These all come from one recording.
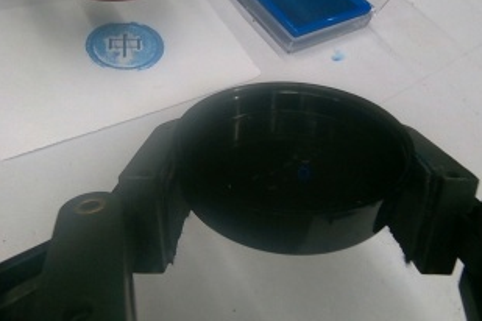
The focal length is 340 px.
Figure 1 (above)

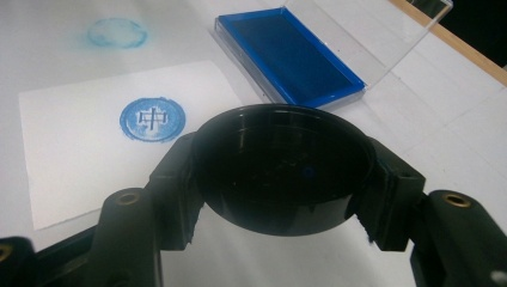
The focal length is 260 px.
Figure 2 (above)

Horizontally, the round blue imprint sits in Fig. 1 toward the left.
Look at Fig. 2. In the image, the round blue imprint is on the left.
